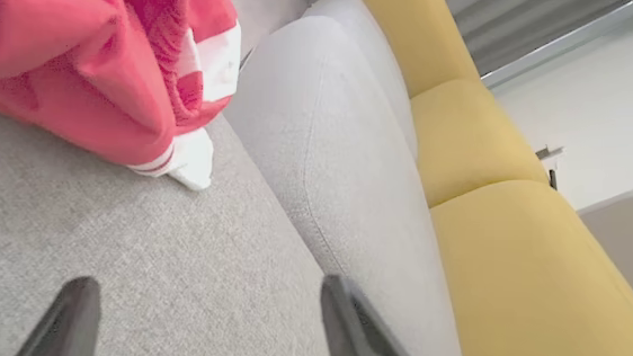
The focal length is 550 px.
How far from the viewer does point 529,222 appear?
1.485 m

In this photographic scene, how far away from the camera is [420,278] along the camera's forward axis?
85.1 cm

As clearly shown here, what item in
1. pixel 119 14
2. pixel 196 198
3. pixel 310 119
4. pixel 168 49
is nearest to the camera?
pixel 119 14

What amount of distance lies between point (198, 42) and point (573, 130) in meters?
2.476

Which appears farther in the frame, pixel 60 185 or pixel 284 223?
pixel 284 223

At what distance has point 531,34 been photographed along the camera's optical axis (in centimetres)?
364.3

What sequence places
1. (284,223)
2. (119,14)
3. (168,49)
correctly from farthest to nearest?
(284,223) > (168,49) > (119,14)

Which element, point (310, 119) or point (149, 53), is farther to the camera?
point (310, 119)

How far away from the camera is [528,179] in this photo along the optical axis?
68.76 inches

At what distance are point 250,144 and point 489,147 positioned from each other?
134.0 centimetres

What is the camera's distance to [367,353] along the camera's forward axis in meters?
0.085

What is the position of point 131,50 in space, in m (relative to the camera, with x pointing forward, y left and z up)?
(0.159, 0.054, 0.037)

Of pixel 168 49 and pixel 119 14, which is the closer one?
pixel 119 14

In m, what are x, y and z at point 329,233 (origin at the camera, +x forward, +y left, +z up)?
(0.645, -0.013, -0.065)

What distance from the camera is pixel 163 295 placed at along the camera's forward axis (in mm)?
209

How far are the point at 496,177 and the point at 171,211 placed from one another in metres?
1.646

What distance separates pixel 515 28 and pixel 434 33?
1.028 metres

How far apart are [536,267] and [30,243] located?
1280mm

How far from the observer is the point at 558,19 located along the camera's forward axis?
3605mm

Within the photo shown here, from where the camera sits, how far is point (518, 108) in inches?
118.03

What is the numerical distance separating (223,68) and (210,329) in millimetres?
141

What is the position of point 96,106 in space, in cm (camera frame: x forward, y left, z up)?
(17.0, 7.0, 2.3)

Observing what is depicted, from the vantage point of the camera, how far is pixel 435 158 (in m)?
2.054
